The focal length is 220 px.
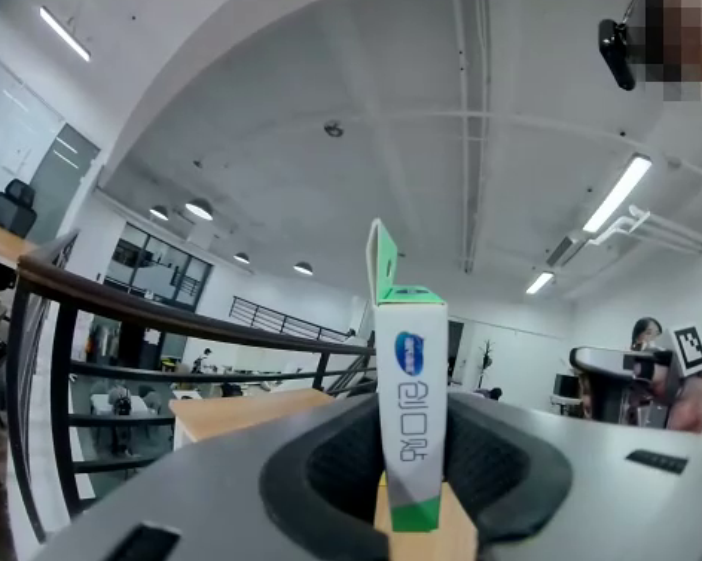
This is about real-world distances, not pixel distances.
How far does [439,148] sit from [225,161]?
4.125 m

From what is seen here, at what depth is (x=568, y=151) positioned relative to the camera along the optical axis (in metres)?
1.475

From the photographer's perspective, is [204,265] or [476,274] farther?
[204,265]

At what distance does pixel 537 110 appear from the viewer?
53.50 inches

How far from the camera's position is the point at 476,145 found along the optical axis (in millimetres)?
2052

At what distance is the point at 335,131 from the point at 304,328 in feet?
19.325

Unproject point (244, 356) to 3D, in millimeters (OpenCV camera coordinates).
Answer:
(-4189, 2867, 8390)

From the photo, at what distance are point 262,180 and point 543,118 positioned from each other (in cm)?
486.4

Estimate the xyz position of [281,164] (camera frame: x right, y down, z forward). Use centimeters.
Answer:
(-130.9, -207.6, 387.1)

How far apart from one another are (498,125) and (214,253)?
26.808ft

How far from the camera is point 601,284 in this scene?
2792 millimetres

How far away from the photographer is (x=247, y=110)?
2818 millimetres

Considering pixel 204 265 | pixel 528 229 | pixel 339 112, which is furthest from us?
pixel 204 265

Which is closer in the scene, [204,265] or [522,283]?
[522,283]

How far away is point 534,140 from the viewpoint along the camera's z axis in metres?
1.635

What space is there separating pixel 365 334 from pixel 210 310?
17.751 ft

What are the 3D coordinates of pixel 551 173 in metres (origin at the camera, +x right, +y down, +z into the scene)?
(2.285, -1.328, 1.839)

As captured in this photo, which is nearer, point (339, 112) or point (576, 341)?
point (339, 112)

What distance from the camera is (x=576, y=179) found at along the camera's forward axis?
1.676m

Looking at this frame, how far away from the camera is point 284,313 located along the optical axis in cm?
740.9

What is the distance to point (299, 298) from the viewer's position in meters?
7.403

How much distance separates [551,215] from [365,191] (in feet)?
10.224

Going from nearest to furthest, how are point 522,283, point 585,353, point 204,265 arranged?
point 585,353 < point 522,283 < point 204,265
